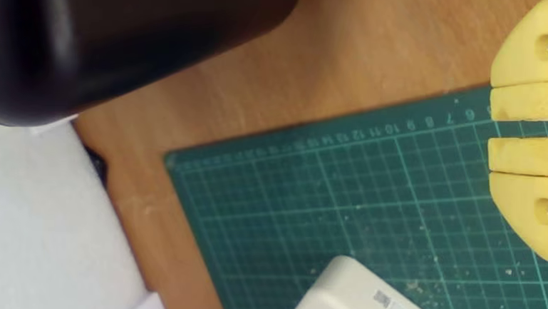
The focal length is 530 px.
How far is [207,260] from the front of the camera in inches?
25.35

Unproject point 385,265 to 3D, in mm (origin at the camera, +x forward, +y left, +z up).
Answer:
(514, -102, -103)

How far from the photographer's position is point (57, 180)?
2.108ft

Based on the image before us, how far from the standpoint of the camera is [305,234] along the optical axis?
1.803ft

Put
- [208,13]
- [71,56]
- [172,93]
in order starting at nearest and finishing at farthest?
[71,56]
[208,13]
[172,93]

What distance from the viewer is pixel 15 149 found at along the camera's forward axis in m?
0.600

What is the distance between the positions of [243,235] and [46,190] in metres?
0.253

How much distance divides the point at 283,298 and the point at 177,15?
1.308 feet

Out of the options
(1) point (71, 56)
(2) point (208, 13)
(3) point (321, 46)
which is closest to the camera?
(1) point (71, 56)

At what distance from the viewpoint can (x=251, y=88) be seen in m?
0.520

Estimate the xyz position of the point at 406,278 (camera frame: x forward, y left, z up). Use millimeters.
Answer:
(508, -119, -112)

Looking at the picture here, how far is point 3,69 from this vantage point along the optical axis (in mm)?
223

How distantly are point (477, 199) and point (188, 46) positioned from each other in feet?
0.880

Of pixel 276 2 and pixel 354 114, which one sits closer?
pixel 276 2

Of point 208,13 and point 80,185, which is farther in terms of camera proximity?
point 80,185

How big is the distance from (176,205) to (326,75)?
0.270 metres

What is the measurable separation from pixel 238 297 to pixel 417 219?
0.257 metres

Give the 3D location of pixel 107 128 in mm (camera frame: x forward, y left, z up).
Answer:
(655, 212, 33)

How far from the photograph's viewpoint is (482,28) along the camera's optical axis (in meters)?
0.398

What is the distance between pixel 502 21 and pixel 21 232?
1.731 feet

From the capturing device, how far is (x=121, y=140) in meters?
0.651

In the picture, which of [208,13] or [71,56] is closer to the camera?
[71,56]

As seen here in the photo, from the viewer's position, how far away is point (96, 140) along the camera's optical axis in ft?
2.208
